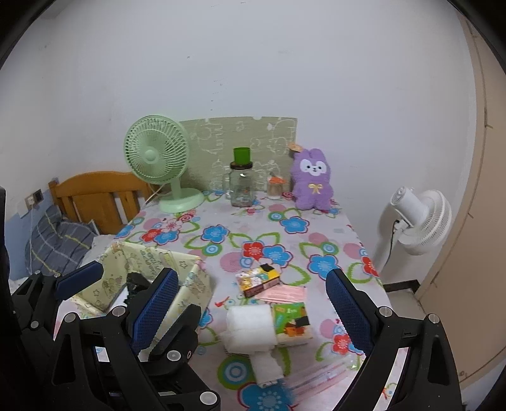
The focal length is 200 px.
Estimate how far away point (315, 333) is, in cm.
26.0
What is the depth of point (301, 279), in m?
0.364
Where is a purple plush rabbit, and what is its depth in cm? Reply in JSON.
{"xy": [313, 180], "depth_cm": 58.6}
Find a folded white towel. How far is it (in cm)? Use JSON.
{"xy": [250, 329], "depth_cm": 24.9}
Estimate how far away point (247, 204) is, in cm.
62.8
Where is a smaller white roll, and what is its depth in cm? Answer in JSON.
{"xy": [267, 367], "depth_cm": 20.4}
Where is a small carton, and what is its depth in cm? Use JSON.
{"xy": [258, 280], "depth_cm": 32.8}
